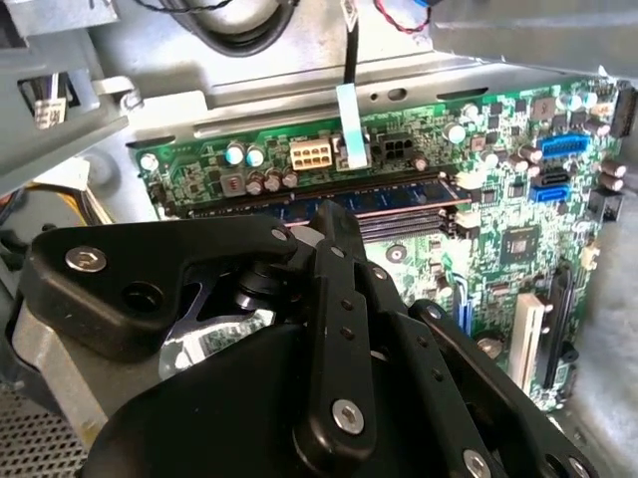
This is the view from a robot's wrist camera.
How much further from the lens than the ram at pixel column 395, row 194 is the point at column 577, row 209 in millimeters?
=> roughly 36 millimetres
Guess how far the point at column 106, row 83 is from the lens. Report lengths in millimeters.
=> roughly 169 millimetres
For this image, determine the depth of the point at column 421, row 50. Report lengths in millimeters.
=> roughly 189 millimetres
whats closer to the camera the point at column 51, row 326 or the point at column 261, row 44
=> the point at column 51, row 326
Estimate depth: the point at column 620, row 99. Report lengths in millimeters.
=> roughly 189 millimetres
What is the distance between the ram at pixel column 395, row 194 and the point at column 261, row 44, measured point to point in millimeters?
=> roughly 91 millimetres
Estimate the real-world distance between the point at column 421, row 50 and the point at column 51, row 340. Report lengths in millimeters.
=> roughly 190 millimetres
